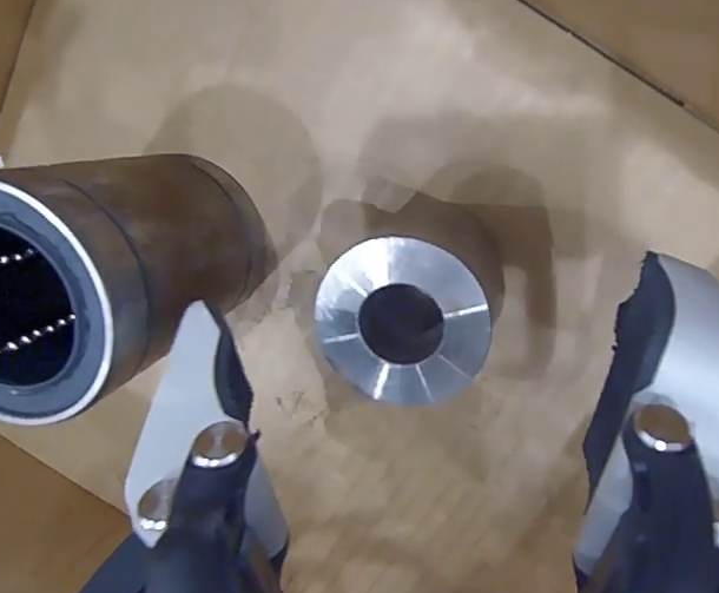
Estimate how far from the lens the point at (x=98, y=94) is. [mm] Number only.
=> 173
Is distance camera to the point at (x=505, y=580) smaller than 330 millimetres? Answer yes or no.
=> yes
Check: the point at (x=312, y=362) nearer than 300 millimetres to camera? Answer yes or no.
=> yes
